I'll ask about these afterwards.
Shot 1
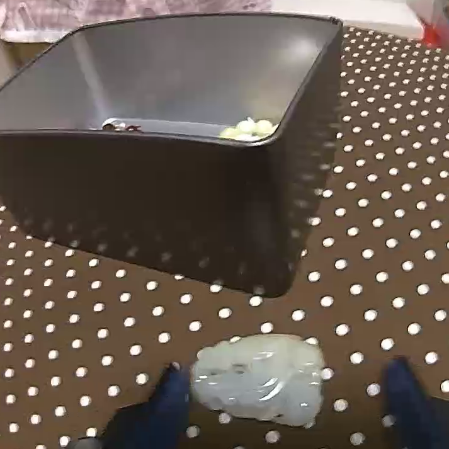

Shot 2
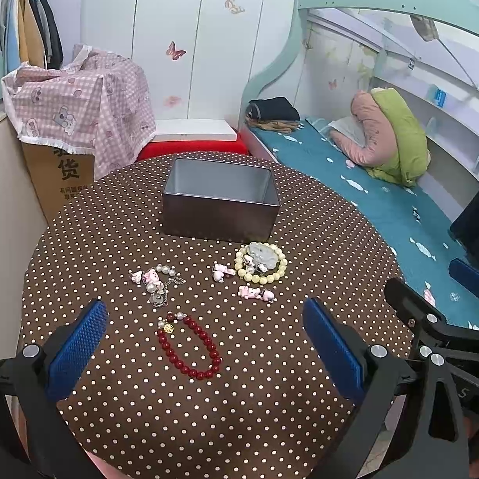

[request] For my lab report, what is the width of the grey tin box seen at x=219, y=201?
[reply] about 14.6 cm
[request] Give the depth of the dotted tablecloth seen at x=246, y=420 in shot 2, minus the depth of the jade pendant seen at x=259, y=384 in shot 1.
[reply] 5.3 cm
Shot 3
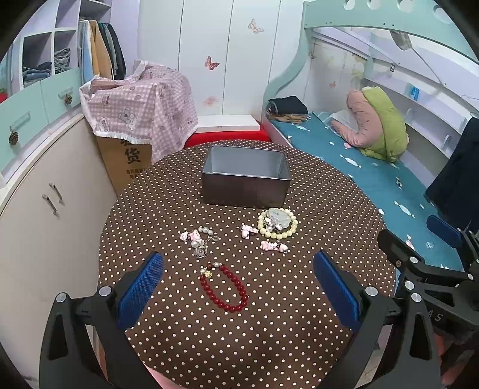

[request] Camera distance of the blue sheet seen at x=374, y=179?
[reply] about 99.5 cm
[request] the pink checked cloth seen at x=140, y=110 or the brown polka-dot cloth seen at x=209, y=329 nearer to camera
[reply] the brown polka-dot cloth
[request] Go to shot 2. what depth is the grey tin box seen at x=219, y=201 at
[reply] about 28.9 cm
